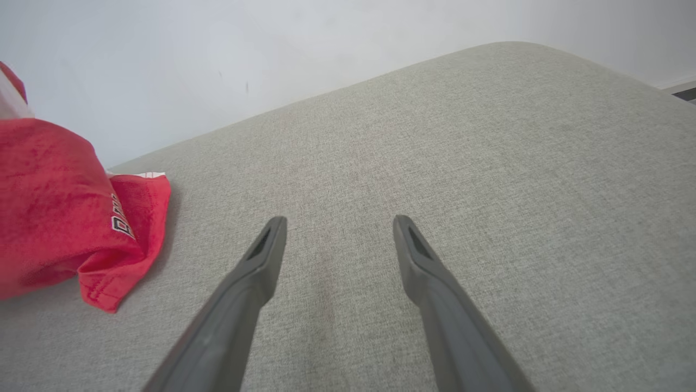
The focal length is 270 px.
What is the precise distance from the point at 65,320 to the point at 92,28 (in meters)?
0.466

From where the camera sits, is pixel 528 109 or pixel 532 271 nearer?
pixel 532 271

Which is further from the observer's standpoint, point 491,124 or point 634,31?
point 634,31

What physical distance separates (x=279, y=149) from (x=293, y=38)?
295 millimetres

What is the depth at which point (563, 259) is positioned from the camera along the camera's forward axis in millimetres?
131

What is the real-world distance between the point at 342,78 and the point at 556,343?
1.633ft

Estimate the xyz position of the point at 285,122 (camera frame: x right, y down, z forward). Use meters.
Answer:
(-0.071, -0.085, 0.315)

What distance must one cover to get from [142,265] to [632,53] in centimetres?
92.8

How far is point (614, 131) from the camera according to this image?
0.182m

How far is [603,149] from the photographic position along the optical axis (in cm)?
17.3

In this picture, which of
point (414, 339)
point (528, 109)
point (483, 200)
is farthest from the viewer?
point (528, 109)

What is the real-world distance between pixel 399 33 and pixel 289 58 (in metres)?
0.202

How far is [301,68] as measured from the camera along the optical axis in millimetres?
485

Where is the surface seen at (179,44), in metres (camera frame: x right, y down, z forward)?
(-0.278, -0.249, 0.434)

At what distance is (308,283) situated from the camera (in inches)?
6.01

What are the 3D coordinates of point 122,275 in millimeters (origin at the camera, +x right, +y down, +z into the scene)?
(-143, 53, 166)

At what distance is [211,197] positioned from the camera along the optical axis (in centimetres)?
23.1

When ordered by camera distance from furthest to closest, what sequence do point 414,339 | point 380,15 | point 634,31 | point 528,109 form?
point 634,31 > point 380,15 > point 528,109 > point 414,339

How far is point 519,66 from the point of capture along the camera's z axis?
282mm

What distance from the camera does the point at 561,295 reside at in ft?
0.394

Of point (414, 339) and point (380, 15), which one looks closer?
point (414, 339)

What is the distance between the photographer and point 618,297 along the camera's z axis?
0.374 ft

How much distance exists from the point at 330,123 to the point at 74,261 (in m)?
0.229
